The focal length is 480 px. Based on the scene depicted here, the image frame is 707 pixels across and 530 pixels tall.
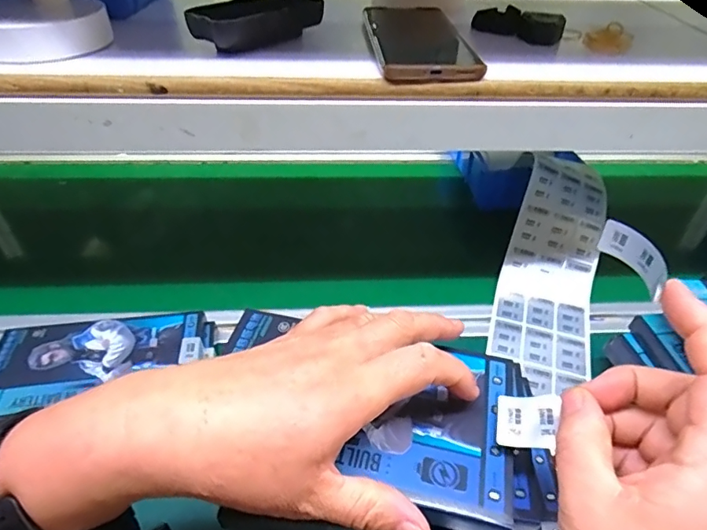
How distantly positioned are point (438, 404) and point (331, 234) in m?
0.40

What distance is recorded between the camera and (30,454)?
0.19 m

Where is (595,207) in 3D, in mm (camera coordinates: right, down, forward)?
(264, -62, 522)

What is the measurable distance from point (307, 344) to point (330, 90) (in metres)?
0.21

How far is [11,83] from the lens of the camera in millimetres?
347

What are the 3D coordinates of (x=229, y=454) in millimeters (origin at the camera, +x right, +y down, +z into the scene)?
(-48, 74, 187)

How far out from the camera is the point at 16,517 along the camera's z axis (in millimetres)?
191

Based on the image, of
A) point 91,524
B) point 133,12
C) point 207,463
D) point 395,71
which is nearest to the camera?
point 207,463

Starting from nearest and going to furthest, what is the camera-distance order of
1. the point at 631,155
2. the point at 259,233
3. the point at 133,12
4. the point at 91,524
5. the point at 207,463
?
the point at 207,463, the point at 91,524, the point at 133,12, the point at 259,233, the point at 631,155

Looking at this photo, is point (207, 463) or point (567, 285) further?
point (567, 285)

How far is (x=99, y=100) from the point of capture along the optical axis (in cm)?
35.3

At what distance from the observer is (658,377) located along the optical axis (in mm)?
214

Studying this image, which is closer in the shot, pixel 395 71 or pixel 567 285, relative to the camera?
pixel 395 71

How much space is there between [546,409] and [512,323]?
255 millimetres

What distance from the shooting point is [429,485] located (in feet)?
0.73

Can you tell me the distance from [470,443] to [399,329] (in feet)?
0.22

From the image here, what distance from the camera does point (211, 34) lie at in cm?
37.3

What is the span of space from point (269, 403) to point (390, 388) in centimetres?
5.3

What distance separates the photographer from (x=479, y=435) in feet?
0.79

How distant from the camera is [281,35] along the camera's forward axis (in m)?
0.41

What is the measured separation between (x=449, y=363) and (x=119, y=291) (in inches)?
16.37

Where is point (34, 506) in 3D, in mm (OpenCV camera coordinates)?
(-123, 93, 187)

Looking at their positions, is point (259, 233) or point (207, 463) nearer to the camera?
point (207, 463)
